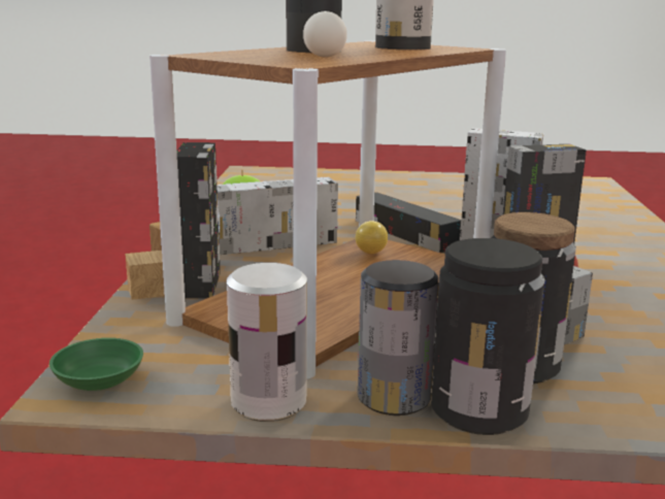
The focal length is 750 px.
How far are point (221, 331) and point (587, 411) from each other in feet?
1.195

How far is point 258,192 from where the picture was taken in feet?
3.342

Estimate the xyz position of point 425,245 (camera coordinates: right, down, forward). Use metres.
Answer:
(0.132, -0.005, 1.068)

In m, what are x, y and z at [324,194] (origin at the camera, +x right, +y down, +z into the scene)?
(-0.012, -0.078, 1.053)

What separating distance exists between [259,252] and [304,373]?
1.384 ft

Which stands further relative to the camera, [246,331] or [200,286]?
[200,286]

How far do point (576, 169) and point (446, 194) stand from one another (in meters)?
0.451

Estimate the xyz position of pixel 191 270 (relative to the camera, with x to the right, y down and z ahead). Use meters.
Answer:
(-0.164, 0.025, 0.871)

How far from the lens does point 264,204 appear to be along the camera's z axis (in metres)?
1.027

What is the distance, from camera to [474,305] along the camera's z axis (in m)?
0.580

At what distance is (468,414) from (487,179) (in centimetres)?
39.7

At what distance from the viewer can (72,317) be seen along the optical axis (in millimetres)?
2469

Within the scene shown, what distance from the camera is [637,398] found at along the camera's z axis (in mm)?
678

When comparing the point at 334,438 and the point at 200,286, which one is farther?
the point at 200,286

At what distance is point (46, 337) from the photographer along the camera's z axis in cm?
232.2

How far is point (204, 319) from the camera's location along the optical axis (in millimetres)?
797

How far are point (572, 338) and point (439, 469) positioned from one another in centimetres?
25.3

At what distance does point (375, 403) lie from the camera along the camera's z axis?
643 mm

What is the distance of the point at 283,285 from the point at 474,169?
0.480 m

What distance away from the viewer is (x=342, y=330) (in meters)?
0.775
